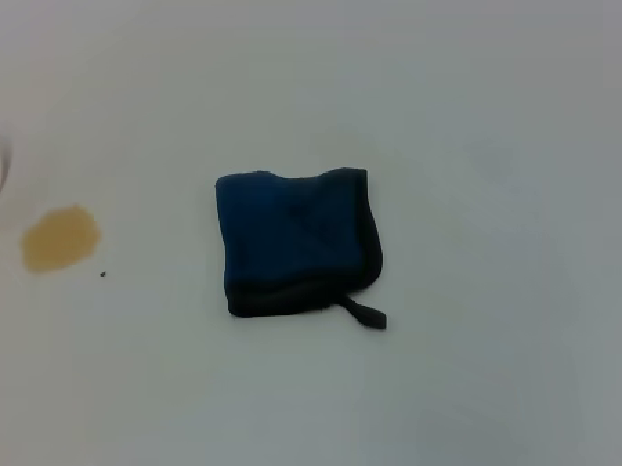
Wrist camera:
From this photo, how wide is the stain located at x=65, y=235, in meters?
0.055 meters.
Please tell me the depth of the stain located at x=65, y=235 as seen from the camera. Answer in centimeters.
60.8 centimeters.
